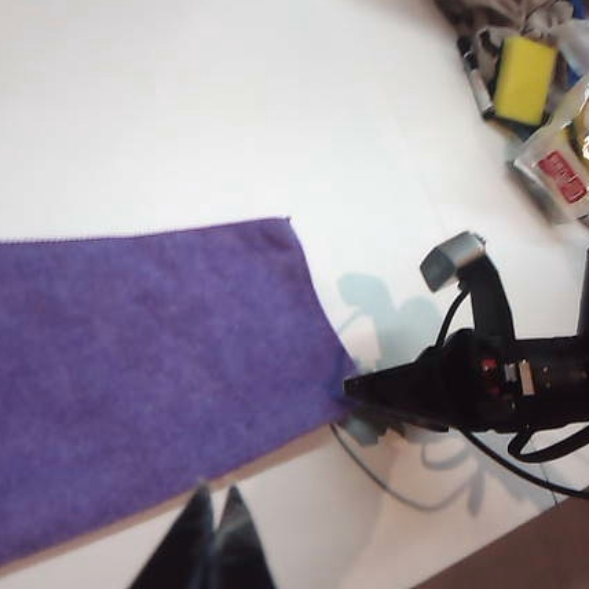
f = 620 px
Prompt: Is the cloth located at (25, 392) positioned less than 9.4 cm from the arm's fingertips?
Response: no

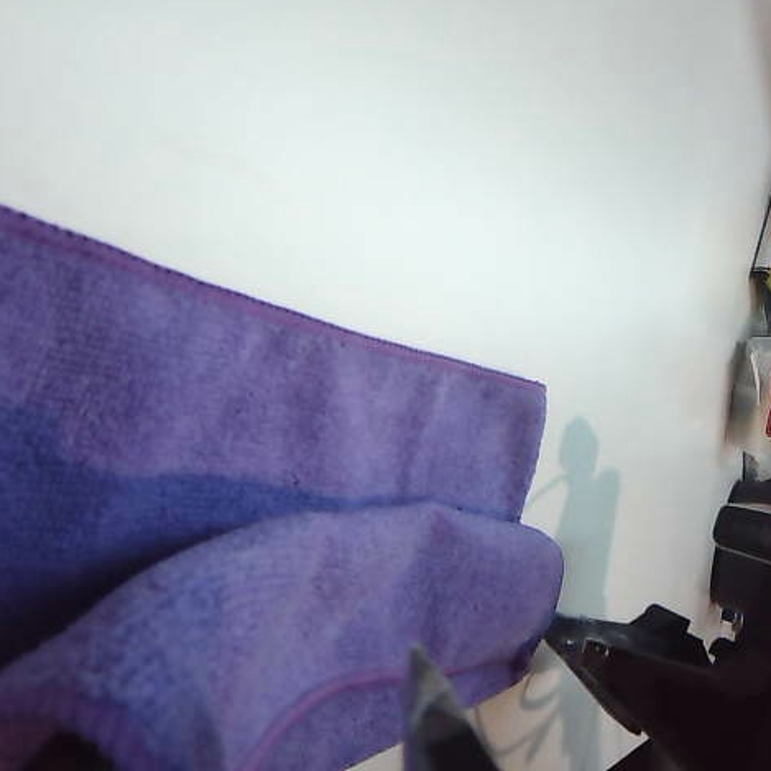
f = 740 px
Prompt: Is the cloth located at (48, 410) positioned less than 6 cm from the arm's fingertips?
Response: no

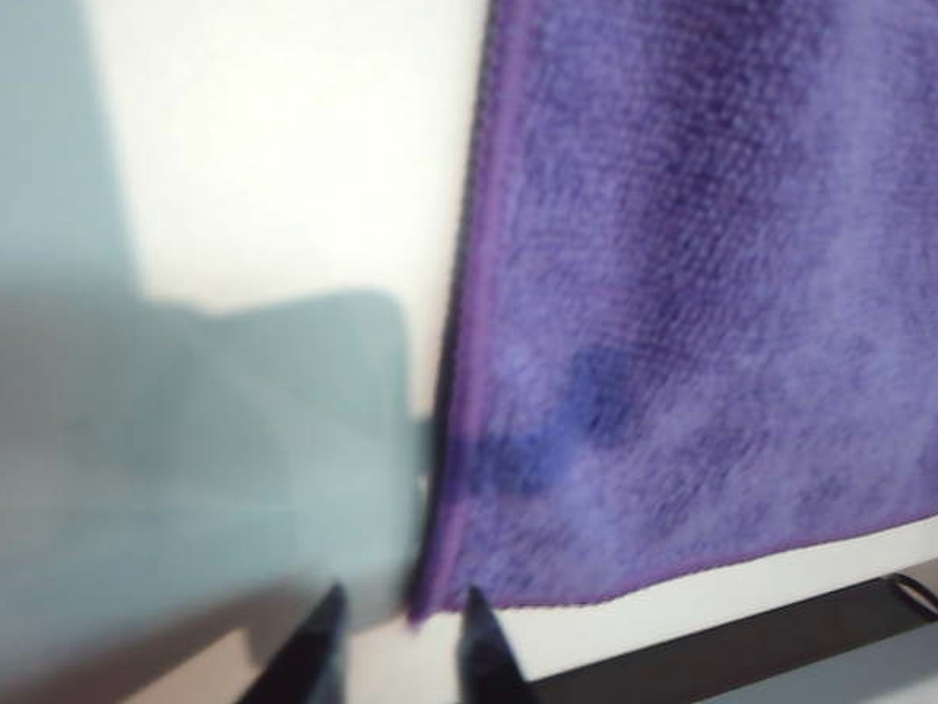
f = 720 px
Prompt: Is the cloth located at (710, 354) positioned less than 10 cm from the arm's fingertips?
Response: yes

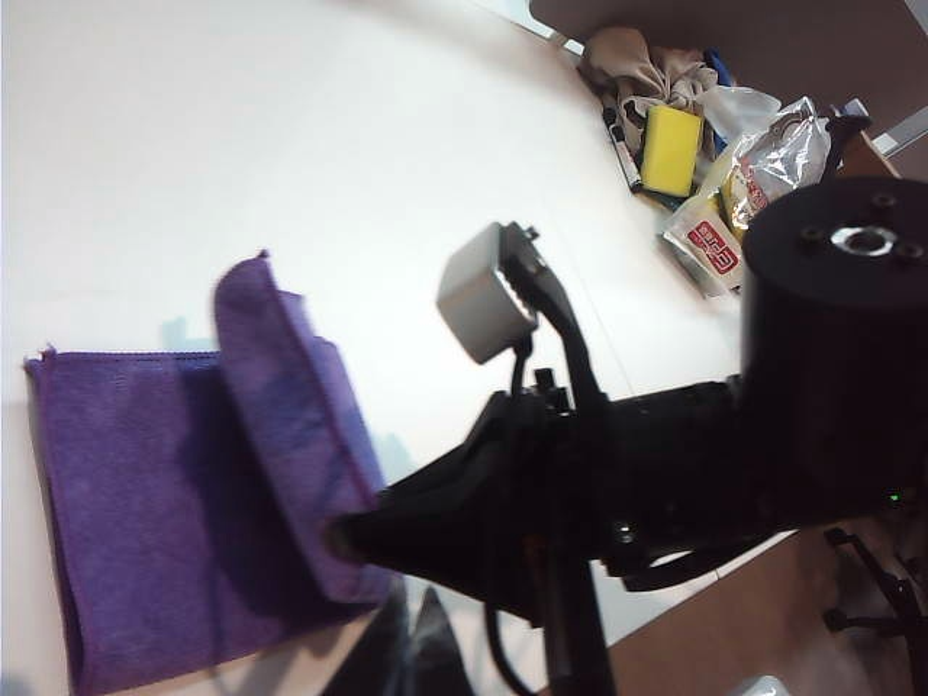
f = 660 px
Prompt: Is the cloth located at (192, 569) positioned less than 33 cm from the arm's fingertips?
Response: yes

